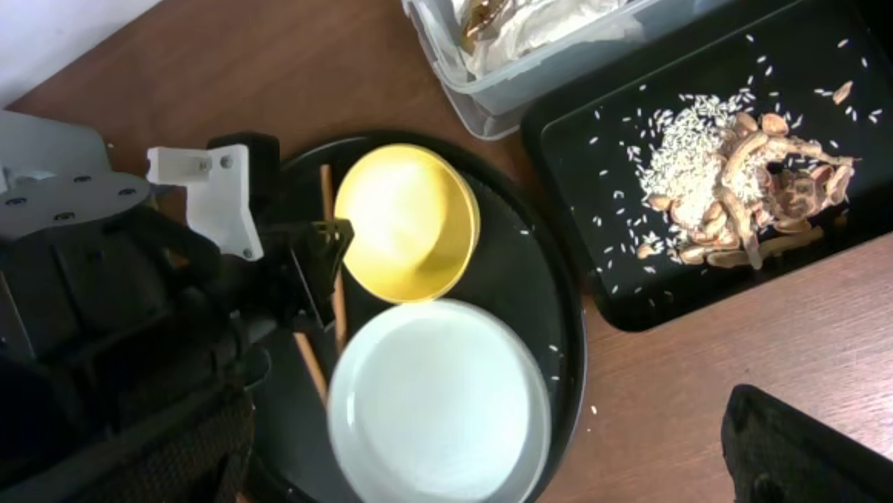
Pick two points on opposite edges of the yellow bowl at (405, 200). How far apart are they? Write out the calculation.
Physical span ≈ 12.7 cm
Edge pixels: (407, 145), (407, 302)
Span in the image = 302 - 145 = 157 px
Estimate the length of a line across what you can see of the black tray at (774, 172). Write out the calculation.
Physical span ≈ 19.6 cm
Edge pixels: (705, 17), (813, 260)
Span in the image = √((813 - 705)² + (260 - 17)²) = 266 px
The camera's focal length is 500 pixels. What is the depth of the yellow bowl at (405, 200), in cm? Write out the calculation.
Distance = focal length × physical span / span in the image = 500 × 12.7 / 157 = 40.4 cm
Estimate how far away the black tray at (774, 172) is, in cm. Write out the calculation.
Distance = focal length × physical span / span in the image = 500 × 19.6 / 266 = 36.8 cm
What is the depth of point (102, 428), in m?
0.201
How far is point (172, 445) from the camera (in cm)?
7.3
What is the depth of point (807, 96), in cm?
36.7
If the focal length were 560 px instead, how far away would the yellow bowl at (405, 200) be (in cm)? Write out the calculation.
Distance = focal length × physical span / span in the image = 560 × 12.7 / 157 = 45.3 cm
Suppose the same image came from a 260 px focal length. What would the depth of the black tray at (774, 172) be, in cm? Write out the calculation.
Distance = focal length × physical span / span in the image = 260 × 19.6 / 266 = 19.2 cm
